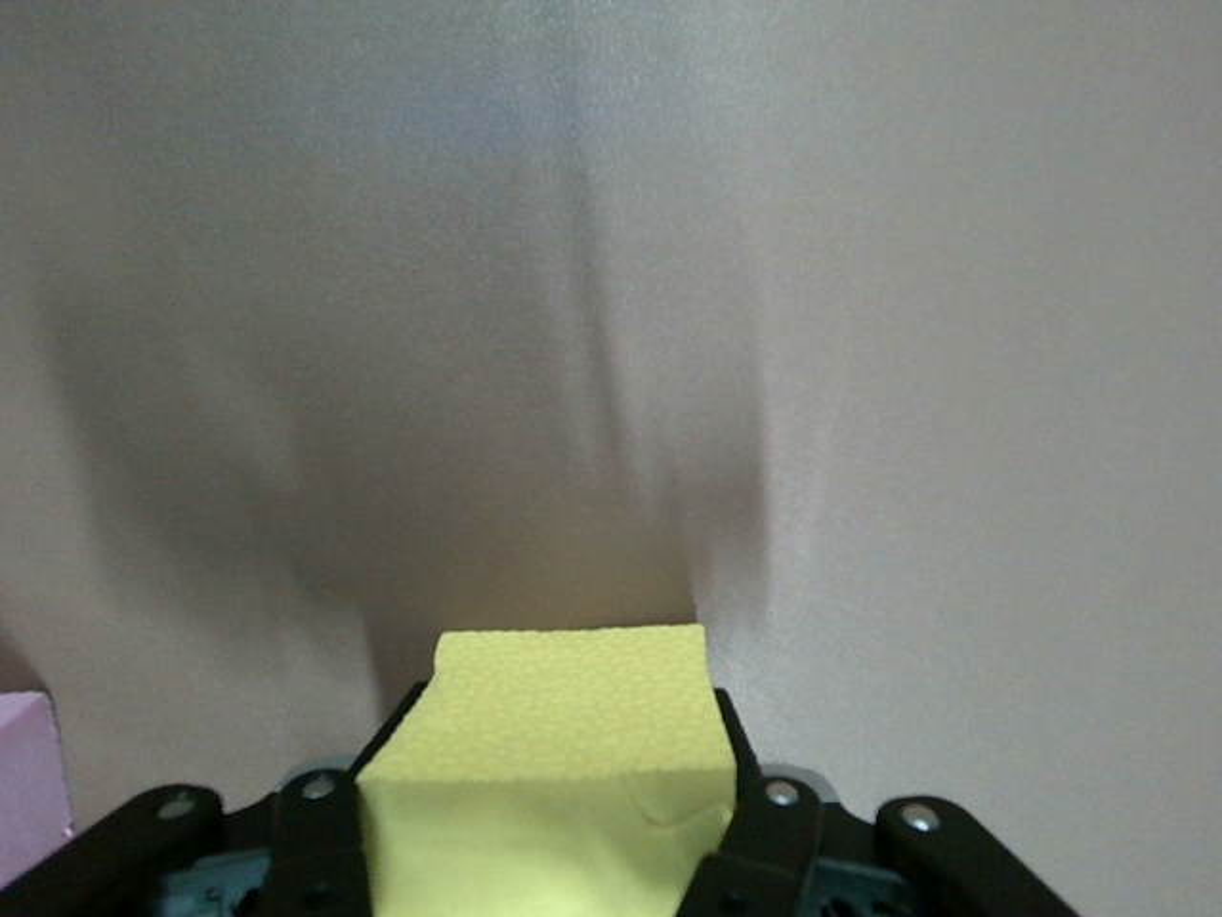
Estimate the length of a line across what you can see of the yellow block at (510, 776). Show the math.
True size ≈ 6.0 cm
Edge pixels: (357, 781), (733, 769)
Size in pixels = √((733 - 357)² + (781 - 769)²) = 376 px
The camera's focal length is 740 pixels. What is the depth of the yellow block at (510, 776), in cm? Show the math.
Distance = focal length · true size / size in pixels = 740 · 6.0 / 376 = 11.8 cm
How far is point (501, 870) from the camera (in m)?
0.113
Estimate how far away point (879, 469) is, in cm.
16.7
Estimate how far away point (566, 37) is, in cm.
14.5
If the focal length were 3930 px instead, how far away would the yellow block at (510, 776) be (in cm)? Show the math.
Distance = focal length · true size / size in pixels = 3930 · 6.0 / 376 = 62.7 cm
